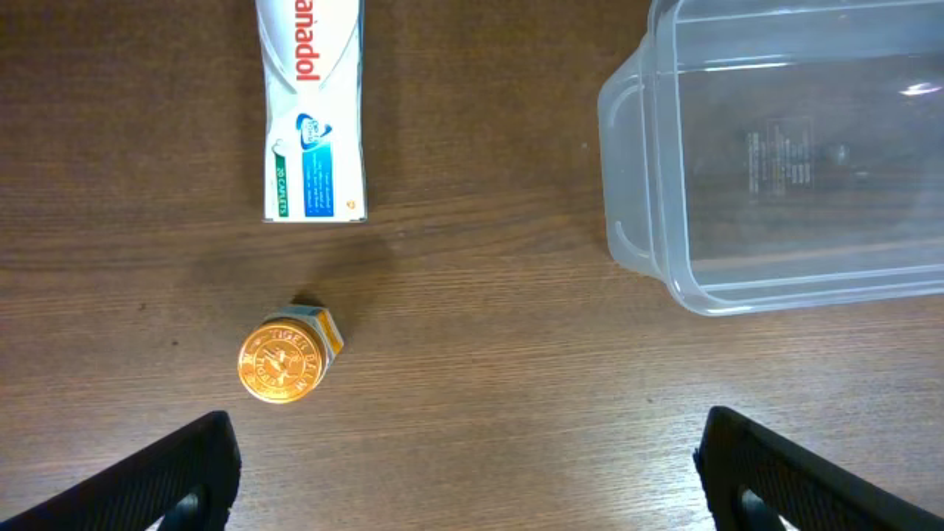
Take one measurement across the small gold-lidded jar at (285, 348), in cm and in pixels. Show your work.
Actual size ≈ 3.6 cm
Opposite edges: (261, 326), (319, 379)
Size in the image = √((319 - 261)² + (379 - 326)²) = 79 px
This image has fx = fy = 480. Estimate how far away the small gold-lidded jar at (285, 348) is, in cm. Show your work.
Distance from the camera = focal length × actual size / size in the image = 480 × 3.6 / 79 = 21.9 cm
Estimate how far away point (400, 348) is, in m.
0.278
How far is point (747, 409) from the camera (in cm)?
30.0
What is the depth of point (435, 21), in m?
0.267
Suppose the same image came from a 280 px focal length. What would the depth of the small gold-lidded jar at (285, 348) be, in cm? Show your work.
Distance from the camera = focal length × actual size / size in the image = 280 × 3.6 / 79 = 12.8 cm
